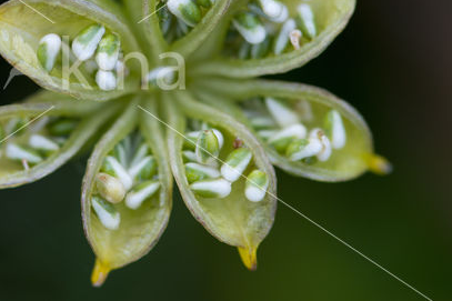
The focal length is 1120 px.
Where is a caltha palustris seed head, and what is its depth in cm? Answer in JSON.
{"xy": [163, 74], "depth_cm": 6.3}
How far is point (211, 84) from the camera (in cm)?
6.6
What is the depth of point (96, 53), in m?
0.061
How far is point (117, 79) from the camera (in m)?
0.062
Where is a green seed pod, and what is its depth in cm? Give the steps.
Pixel: (300, 133)
Opposite edges: (213, 78), (387, 171)
Apparent size = sqrt((387 - 213)^2 + (171 - 78)^2) = 197 px
True size ≈ 1.1 cm
Depth = focal length * true size / apparent size = 1120 * 1.1 / 197 = 6.3 cm
